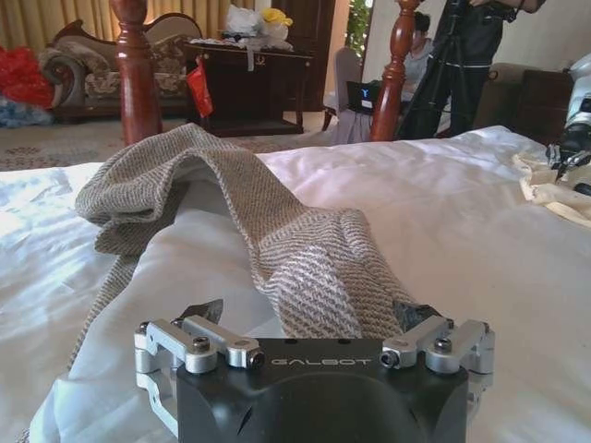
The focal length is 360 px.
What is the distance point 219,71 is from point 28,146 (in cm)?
173.5

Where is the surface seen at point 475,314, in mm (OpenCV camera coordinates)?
(218, 107, 426)

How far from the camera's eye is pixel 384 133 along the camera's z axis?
1.389 m

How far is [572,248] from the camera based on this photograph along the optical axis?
0.594 m

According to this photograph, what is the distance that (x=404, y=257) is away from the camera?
20.79 inches

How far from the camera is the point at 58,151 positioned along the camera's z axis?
2.804m

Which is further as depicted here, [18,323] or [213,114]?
[213,114]

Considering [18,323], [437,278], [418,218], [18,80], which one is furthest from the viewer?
[18,80]

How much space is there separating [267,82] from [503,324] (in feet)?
12.601

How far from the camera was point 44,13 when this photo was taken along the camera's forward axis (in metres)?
3.923

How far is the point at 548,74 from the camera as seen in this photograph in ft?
8.257

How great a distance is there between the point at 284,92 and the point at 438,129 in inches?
86.00

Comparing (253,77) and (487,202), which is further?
(253,77)

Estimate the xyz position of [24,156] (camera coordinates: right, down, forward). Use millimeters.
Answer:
(-1981, -504, 2659)

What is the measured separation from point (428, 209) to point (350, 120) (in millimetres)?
2388

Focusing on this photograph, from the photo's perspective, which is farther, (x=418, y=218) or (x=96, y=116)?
(x=96, y=116)

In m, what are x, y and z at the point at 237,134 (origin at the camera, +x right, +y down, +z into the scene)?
(-0.527, -0.886, 3.559)

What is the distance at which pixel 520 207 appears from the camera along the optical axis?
745 millimetres

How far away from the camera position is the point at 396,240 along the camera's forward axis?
0.566 meters

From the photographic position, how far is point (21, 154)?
8.821ft

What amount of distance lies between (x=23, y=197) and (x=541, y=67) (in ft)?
11.709

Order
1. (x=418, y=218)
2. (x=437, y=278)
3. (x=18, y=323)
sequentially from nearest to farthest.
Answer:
(x=18, y=323) < (x=437, y=278) < (x=418, y=218)

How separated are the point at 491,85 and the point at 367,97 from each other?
34.63 inches
